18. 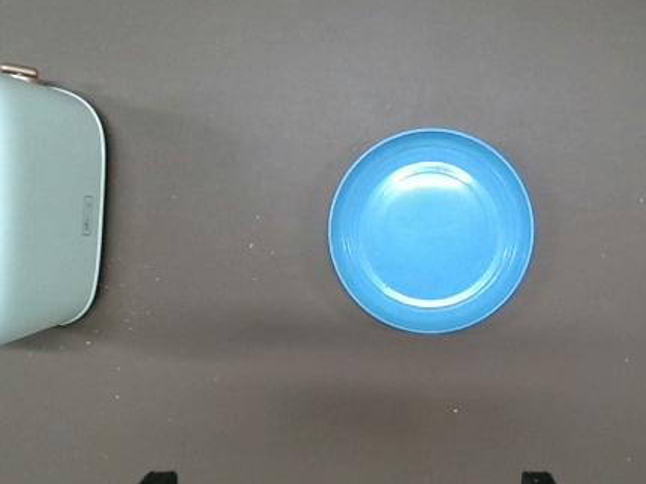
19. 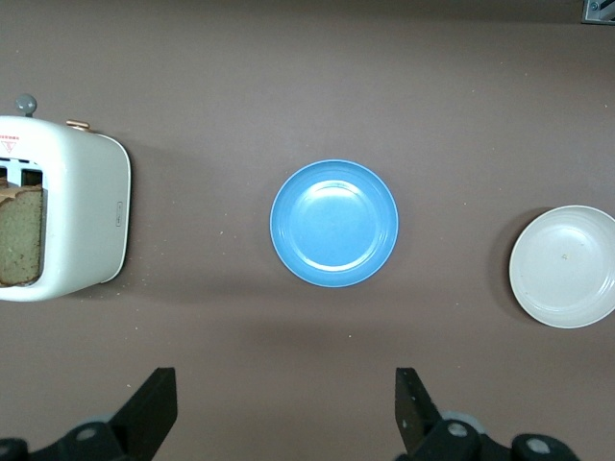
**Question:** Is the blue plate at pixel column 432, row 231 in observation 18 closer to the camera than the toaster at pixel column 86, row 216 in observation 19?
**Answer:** No.

